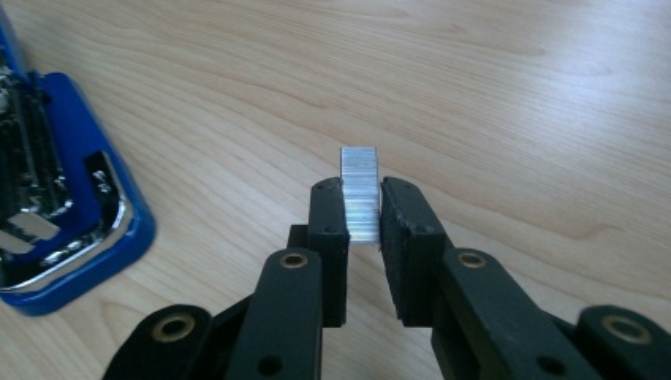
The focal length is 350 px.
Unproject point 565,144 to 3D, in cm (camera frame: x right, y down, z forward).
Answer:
(10.6, -2.1, 15.7)

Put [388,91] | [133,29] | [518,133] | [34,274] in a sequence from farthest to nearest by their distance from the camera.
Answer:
[133,29]
[388,91]
[518,133]
[34,274]

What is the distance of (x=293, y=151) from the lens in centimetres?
16.6

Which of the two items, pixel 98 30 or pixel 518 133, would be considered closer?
pixel 518 133

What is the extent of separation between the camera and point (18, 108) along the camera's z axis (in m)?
0.150

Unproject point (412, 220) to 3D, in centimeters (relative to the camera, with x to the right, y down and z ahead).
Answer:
(1.7, 0.7, 7.5)

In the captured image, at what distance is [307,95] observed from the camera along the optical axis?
0.185 m

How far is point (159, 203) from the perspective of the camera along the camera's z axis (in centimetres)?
15.5

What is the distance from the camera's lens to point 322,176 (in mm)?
157

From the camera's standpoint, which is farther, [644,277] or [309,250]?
[644,277]

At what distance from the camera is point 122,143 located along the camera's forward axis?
0.176 metres

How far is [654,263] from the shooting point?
0.126 m

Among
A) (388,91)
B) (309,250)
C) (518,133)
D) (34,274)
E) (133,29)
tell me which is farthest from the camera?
(133,29)

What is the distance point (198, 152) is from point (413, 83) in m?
0.117

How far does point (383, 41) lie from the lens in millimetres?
205

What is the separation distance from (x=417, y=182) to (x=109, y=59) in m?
0.205

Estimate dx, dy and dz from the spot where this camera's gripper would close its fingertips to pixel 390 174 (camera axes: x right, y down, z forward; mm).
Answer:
(16, -13, 42)

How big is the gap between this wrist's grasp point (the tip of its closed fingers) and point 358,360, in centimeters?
5.1

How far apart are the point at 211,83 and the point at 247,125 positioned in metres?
0.043

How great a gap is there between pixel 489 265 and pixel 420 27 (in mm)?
184

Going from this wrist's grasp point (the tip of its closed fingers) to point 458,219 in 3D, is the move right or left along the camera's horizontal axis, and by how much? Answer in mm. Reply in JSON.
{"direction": "right", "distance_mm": 42}

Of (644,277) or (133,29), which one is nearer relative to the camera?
(644,277)

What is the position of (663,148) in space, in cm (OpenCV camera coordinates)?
(14.7, -1.8, 15.2)

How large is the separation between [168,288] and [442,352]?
0.108m

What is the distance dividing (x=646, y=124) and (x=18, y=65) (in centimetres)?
30.1

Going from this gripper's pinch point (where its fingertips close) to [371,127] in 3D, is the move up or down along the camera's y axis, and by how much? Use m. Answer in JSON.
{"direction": "up", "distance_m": 0.037}

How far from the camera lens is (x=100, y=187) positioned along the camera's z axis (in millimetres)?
140
